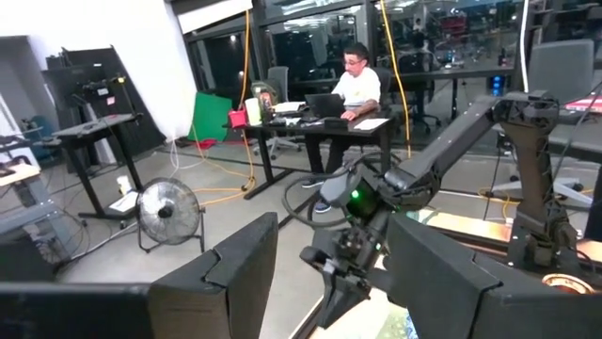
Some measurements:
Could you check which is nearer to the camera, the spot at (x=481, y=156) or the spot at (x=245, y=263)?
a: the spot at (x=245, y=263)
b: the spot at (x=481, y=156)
a: the spot at (x=245, y=263)
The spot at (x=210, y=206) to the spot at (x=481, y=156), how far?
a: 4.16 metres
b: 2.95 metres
b: 2.95 metres
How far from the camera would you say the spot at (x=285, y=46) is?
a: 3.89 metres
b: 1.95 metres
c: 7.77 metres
a: 3.89 metres
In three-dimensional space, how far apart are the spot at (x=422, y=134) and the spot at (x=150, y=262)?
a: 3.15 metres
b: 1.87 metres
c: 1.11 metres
a: 3.15 metres
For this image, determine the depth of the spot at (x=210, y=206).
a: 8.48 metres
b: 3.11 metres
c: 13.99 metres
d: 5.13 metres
b: 3.11 metres
